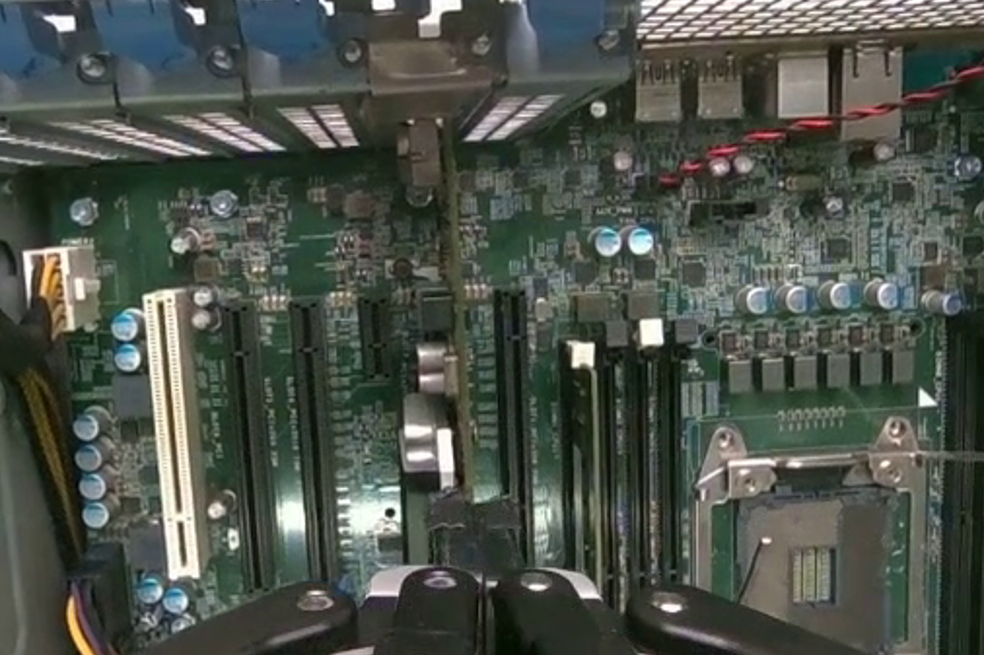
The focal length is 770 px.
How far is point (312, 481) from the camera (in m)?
0.24
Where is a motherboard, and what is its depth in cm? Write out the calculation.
Position in the image: (693, 366)
Endpoints: (75, 414), (957, 373)
Size in the image = √((957 − 75)² + (414 − 373)²) = 883 px
Real size ≈ 27.6 cm
Distance = focal length × real size ÷ size in the image = 770 × 27.6 ÷ 883 = 24.1 cm
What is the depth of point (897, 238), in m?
0.24
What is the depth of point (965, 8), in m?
0.18
